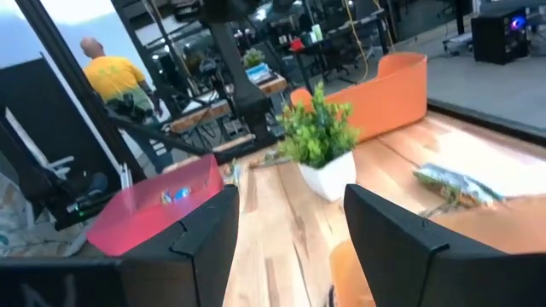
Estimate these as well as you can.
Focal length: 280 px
side shift to align with the white pot seen at 327,179 ... Right: 71 millimeters.
